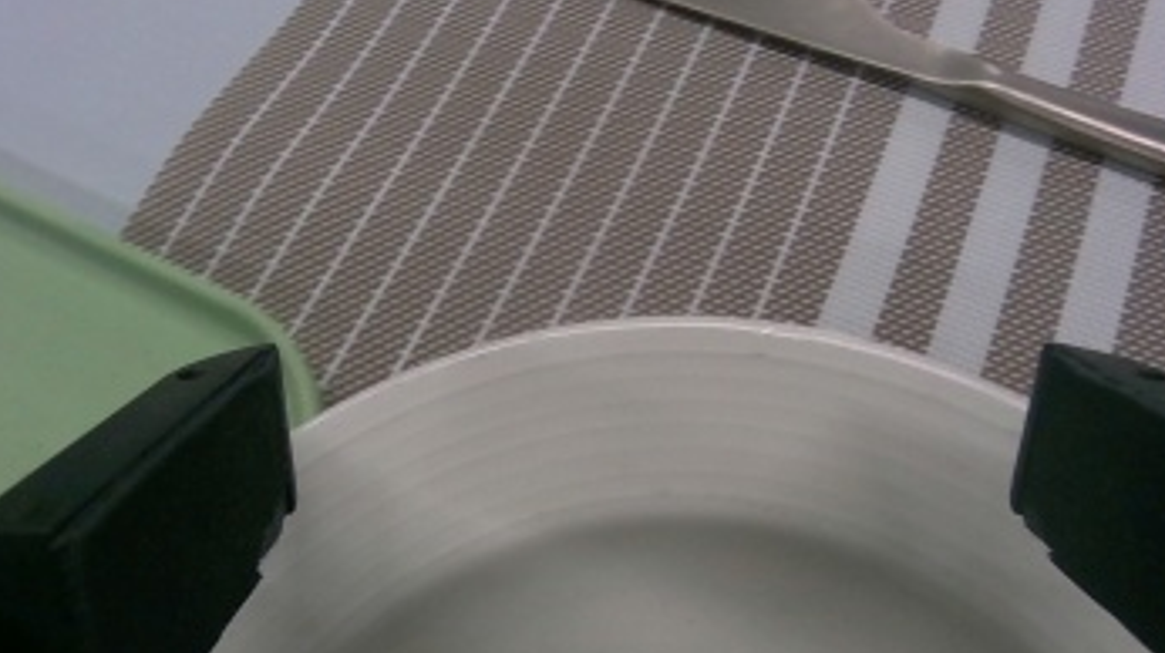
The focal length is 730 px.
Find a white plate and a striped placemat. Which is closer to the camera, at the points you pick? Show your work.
White plate: pixel (654, 520), depth ≈ 11.6 cm
Striped placemat: pixel (506, 156), depth ≈ 17.1 cm
Compare the depths: 11.6 < 17.1
Closer to the camera: white plate
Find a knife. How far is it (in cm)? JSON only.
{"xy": [806, 11], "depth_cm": 17.8}
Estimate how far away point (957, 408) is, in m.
0.112
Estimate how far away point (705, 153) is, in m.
0.169
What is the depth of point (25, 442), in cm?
15.1
